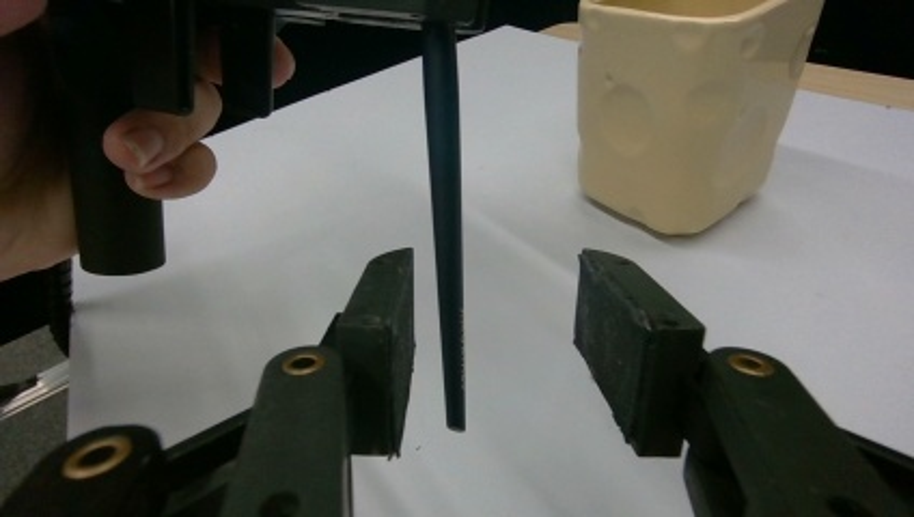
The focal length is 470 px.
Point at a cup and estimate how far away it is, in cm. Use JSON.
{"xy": [690, 63], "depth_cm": 17.9}
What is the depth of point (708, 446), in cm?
6.7
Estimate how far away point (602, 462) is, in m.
0.163
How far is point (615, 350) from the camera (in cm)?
8.2
